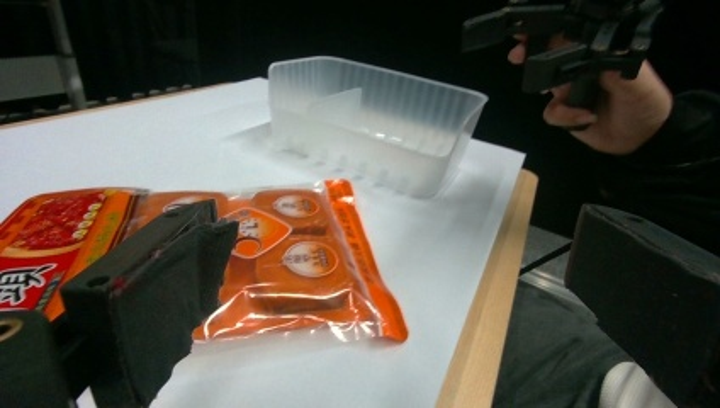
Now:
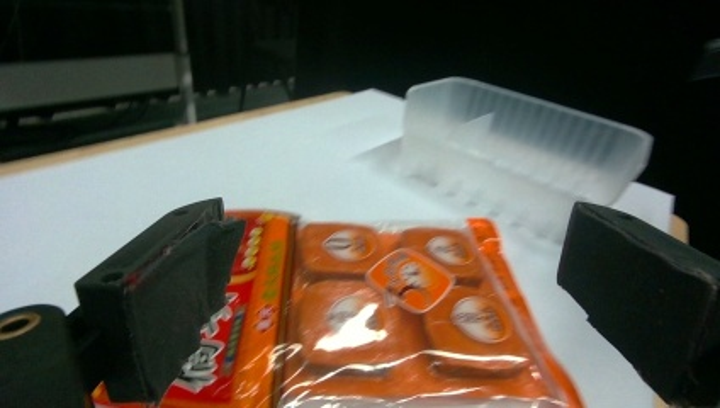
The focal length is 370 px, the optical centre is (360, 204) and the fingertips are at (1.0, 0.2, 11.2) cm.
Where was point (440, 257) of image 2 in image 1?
[285, 212]
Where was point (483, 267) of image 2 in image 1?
[328, 219]
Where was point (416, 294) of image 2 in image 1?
[249, 244]
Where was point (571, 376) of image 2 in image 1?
[395, 300]
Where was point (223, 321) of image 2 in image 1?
[36, 287]
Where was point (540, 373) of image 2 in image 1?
[362, 299]
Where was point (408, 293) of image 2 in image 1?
[241, 243]
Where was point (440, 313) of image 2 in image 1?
[271, 258]
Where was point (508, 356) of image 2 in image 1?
[331, 287]
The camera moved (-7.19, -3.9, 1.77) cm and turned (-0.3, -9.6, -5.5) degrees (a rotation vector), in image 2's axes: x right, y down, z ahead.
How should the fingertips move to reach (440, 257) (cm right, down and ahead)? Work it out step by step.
Match in image 1: (285, 212)
Lens distortion: small
With the camera's turn undone = (285, 212) rotated by (0.3, 9.6, 5.5) degrees = (348, 206)
Parallax in x = 348 - 440 = -92 px
Pixels from centre = 348 - 360 = -12 px
Depth = (focal length · move right - pixels from centre · move ahead) / parallax = (370 · (-7.19) - (-12) · 1.77) / (-92) = (-2660.3 - (-21.24)) / (-92) = -2639.06 / (-92) = 28.7 cm
Right of the camera = (x - centre x) · depth / focal length = (440 - 360) · 28.7 / 370 = 6.2 cm
Down from the camera = (y - centre y) · depth / focal length = (257 - 204) · 28.7 / 370 = 4.1 cm
From the fingertips = (right, down, depth) - fingertips = (6.2, 4.1, 28.7) - (1.0, 0.2, 11.2) = (5.2, 3.9, 17.5) cm
Between the fingers? no
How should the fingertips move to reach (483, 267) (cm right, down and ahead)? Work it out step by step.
Match in image 1: (328, 219)
Lens distortion: small
With the camera's turn undone = (328, 219) rotated by (0.3, 9.6, 5.5) degrees = (389, 217)
Parallax in x = 389 - 483 = -94 px
Pixels from centre = 389 - 360 = 29 px
Depth = (focal length · move right - pixels from centre · move ahead) / parallax = (370 · (-7.19) - 29 · 1.77) / (-94) = (-2660.3 - 51.33) / (-94) = -2711.63 / (-94) = 28.8 cm
Right of the camera = (x - centre x) · depth / focal length = (483 - 360) · 28.8 / 370 = 9.6 cm
Down from the camera = (y - centre y) · depth / focal length = (267 - 204) · 28.8 / 370 = 4.9 cm
From the fingertips = (right, down, depth) - fingertips = (9.6, 4.9, 28.8) - (1.0, 0.2, 11.2) = (8.6, 4.7, 17.6) cm
Between the fingers? no
